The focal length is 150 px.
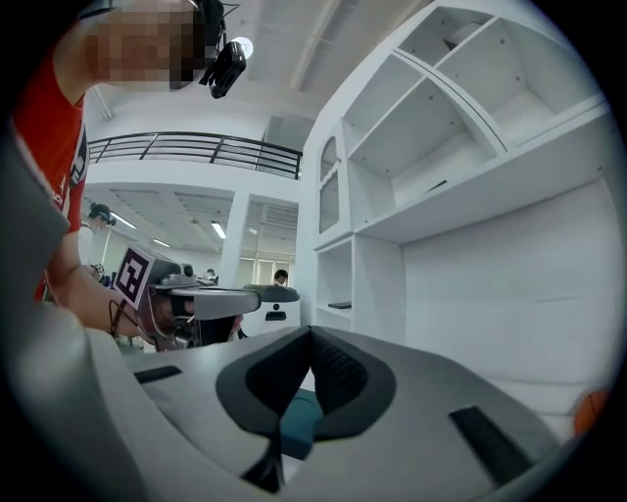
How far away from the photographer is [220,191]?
5.968 feet

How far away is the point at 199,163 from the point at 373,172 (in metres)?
2.441

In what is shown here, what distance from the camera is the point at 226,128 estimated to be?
90.98 inches

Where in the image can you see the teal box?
[300, 421]

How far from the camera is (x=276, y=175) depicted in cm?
210.1

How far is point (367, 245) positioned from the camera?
1.471 ft

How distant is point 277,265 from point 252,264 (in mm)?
1039

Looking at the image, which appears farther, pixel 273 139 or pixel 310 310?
pixel 273 139

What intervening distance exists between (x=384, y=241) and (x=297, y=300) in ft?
2.909

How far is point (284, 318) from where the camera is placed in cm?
107.2

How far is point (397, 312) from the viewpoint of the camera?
1.458ft

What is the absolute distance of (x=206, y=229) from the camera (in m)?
3.541

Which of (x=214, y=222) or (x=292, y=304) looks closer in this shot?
(x=292, y=304)

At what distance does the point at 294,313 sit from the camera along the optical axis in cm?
111.1

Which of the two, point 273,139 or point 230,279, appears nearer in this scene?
point 230,279

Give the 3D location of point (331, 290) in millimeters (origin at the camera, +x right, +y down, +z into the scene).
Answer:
(78, 184, 652)

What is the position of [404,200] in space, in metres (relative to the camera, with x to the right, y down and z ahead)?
(0.356, -0.196, 0.519)

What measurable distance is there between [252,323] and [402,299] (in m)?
1.002
